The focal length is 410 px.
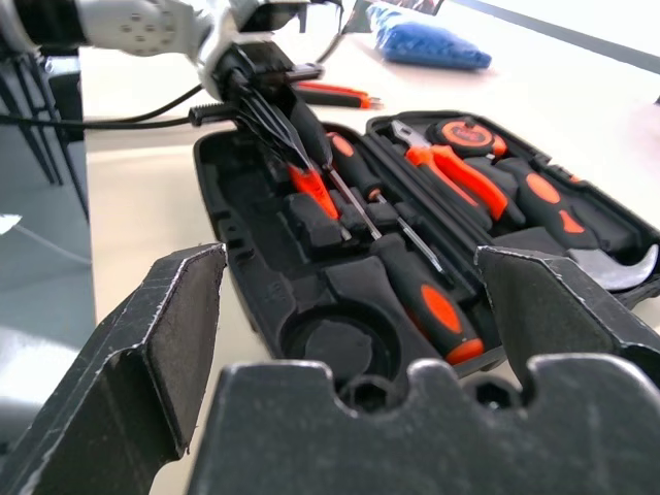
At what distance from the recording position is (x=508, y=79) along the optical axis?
621mm

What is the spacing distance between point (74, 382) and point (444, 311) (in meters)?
0.183

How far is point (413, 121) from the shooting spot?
39.3 centimetres

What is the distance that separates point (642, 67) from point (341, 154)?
0.708m

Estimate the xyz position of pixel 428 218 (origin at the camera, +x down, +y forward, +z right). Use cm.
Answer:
(-1.9, 27.4, 6.9)

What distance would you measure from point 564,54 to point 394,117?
63.1cm

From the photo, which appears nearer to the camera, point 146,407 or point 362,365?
point 146,407

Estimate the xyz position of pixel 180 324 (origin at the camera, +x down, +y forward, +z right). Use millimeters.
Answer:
(13, 70, -25)

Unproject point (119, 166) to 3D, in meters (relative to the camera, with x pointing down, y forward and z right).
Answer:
(-0.064, 0.322, -0.165)

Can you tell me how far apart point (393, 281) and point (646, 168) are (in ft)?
1.222

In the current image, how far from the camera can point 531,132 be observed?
1.537 ft

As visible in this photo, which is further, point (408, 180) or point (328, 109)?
point (328, 109)

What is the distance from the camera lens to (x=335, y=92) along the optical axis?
1.499 feet

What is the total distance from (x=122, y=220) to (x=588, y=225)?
12.86 inches

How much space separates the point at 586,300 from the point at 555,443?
3.1 cm

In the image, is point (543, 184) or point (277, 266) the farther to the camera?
point (543, 184)

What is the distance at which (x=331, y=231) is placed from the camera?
0.843ft

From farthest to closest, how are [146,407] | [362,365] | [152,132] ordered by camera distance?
[152,132]
[362,365]
[146,407]

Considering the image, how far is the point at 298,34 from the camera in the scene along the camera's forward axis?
0.683 m

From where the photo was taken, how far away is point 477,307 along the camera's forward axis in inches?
9.05

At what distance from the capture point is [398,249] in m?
0.244

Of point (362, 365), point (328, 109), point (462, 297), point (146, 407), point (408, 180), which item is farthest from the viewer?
point (328, 109)

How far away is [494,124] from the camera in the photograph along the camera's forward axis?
390mm
